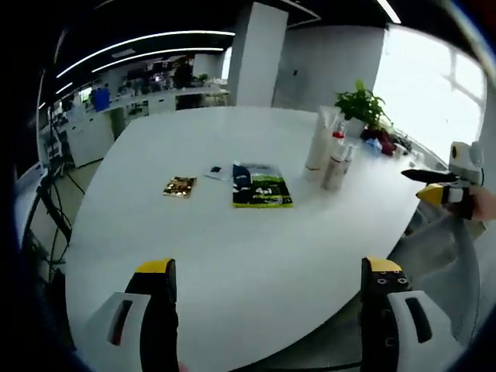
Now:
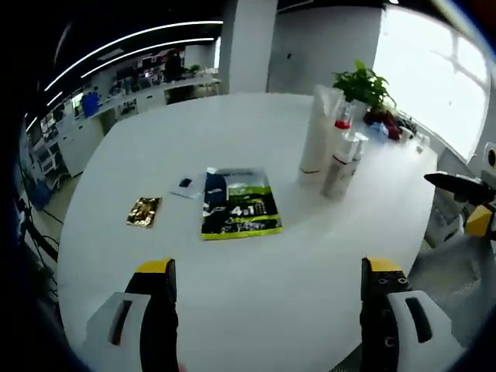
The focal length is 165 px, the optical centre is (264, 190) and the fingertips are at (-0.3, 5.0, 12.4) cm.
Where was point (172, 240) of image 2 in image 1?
[208, 208]
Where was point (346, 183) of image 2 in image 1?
[340, 179]
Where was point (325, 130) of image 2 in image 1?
[325, 139]
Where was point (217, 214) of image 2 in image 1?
[244, 191]
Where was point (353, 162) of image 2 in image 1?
[345, 162]
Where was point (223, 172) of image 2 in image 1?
[246, 165]
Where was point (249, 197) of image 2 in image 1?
[268, 183]
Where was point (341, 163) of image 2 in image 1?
[336, 162]
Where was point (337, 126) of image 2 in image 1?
[334, 136]
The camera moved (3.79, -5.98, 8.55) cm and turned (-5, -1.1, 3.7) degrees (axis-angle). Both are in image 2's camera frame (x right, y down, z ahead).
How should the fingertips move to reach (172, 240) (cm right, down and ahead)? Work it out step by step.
Same point in image 1: (208, 208)
Lens distortion: too large to triangulate
Estimated depth ≈ 20.1 cm
Right of the camera ≈ -13.2 cm
Down from the camera ≈ 7.2 cm
From the fingertips = (right, down, depth) - fingertips = (-13.2, 7.2, 20.1) - (-0.3, 5.0, 12.4) = (-12.9, 2.2, 7.7) cm
Would closing now pinch that exact spot? no
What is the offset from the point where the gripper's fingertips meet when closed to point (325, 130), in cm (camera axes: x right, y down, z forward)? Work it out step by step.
Same point in image 1: (325, 139)
Lens distortion: too large to triangulate
Estimated depth ≈ 23.2 cm
Right of the camera ≈ 9.4 cm
Down from the camera ≈ -9.4 cm
From the fingertips = (right, down, depth) - fingertips = (9.4, -9.4, 23.2) - (-0.3, 5.0, 12.4) = (9.7, -14.4, 10.8) cm
Would closing now pinch that exact spot? no
